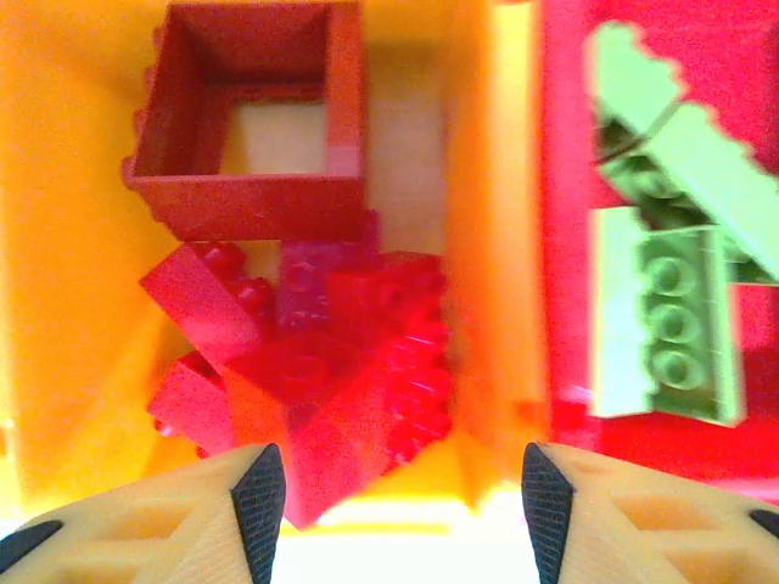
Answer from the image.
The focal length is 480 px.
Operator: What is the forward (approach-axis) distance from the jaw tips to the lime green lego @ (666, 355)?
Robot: About 54 millimeters.
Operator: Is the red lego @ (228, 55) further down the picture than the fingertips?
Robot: Nope.
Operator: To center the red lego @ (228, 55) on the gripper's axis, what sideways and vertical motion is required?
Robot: Left by 55 millimeters / up by 75 millimeters.
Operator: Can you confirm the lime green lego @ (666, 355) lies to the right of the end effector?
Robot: Yep.
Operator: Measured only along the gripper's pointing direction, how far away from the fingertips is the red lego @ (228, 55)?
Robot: About 99 millimeters.
